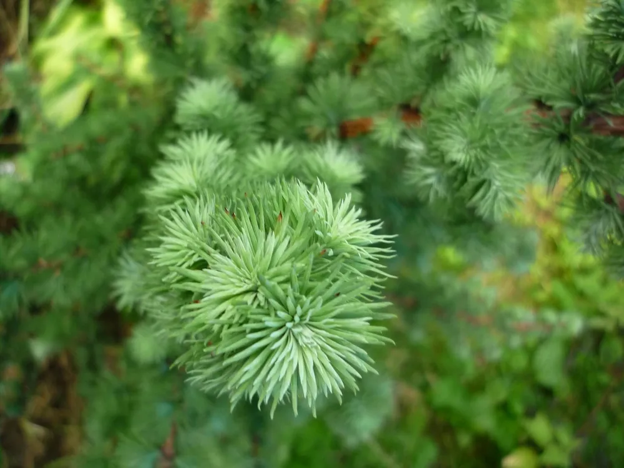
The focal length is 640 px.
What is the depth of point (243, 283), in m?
0.146
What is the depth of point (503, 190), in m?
0.187
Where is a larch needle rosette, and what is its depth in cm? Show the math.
Position in the image: (276, 291)
Endpoints: (180, 205), (375, 372)
Apparent size = sqrt((375 - 180)^2 + (372 - 205)^2) = 257 px
Actual size ≈ 6.0 cm
Depth = focal length * actual size / apparent size = 640 * 6.0 / 257 = 14.9 cm
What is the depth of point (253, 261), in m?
0.147
